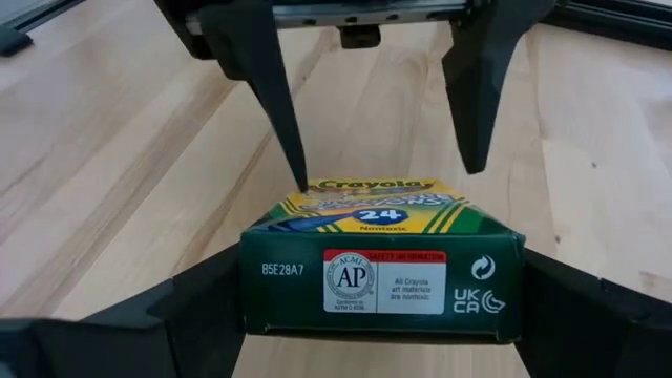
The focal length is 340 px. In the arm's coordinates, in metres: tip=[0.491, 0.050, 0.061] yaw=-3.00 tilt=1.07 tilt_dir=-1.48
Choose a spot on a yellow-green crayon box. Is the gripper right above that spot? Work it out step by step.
Yellow-green crayon box: at (376, 257)
Spot straight below the gripper: (370, 248)
Gap right in the image ≈ -0.004 m
Gap up in the image ≈ -0.018 m
Image right, in the arm's axes = (cos(yaw), sin(yaw)) = (cos(-3.00), sin(-3.00)) = (-0.990, -0.141)
Image up, in the arm's axes = (-sin(yaw), cos(yaw)) = (0.141, -0.990)
Move = gap right * image right + gap up * image up = -0.004 * (-0.990, -0.141) + (-0.018) * (0.141, -0.990) = (0.001, 0.018) m
Goal = tip + move = (0.491, 0.050) + (0.001, 0.018) = (0.492, 0.068) m
Distance to move = sqrt(0.001^2 + 0.018^2) = 0.018 m
Lined up (within 0.02 m)? 0.018 < 0.02, so yes
